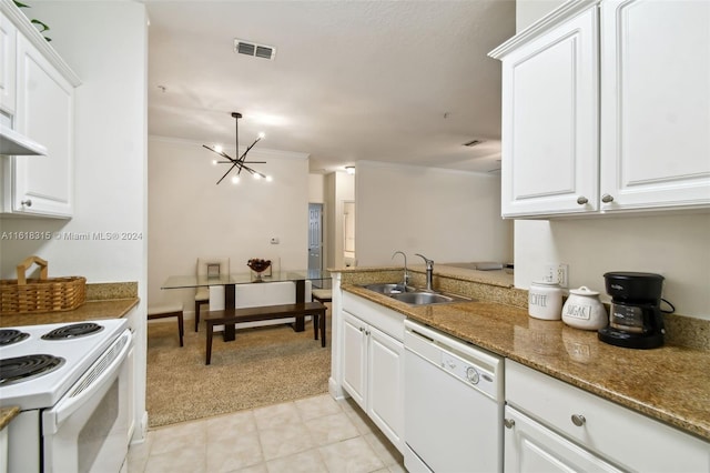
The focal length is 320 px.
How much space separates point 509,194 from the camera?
1.53 m

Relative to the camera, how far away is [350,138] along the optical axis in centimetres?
460

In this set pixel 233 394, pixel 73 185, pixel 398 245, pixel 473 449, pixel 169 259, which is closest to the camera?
pixel 473 449

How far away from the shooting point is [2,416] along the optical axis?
789 millimetres

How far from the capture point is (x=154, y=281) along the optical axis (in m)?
4.54

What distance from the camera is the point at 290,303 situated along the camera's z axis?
13.1 ft

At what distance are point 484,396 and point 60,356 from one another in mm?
1520

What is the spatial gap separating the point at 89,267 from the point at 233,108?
2.24 meters

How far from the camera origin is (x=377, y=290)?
2545 mm

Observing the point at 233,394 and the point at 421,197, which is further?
the point at 421,197

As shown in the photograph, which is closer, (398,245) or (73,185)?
(73,185)

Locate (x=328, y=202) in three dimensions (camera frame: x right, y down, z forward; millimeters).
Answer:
(-586, -760, 7281)

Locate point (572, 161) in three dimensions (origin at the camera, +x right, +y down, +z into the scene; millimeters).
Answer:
(854, -293, 1270)

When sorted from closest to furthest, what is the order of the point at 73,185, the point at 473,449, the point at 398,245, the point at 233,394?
the point at 473,449
the point at 73,185
the point at 233,394
the point at 398,245

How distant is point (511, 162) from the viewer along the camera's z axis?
1519 millimetres

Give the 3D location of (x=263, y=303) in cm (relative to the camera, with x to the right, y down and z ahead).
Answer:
(-110, 81, 390)

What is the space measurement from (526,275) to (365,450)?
1387 millimetres

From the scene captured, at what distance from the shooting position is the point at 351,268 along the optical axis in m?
2.60

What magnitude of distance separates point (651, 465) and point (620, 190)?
821mm

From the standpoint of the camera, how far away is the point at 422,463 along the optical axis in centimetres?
156

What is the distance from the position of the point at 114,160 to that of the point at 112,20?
86 centimetres

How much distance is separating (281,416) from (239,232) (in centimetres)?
333

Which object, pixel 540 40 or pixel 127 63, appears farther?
pixel 127 63
